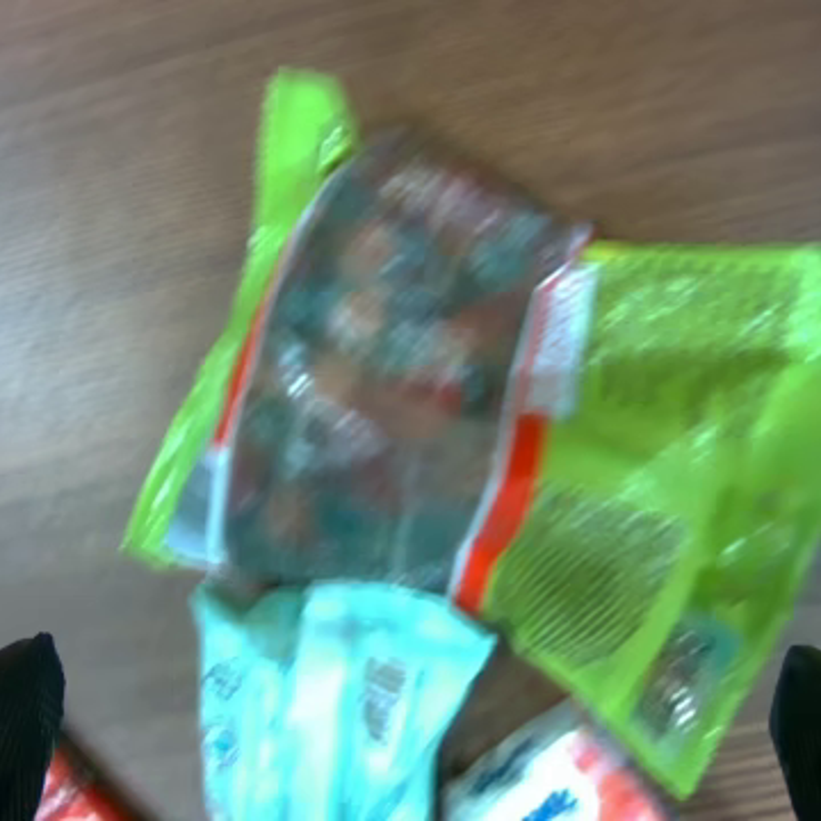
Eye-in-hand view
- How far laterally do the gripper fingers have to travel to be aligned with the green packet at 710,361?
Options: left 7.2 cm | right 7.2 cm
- right 7.2 cm
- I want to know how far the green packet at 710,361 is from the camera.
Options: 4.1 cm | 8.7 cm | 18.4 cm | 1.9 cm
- 18.4 cm
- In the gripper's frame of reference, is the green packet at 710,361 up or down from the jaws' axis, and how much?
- up 0.5 cm
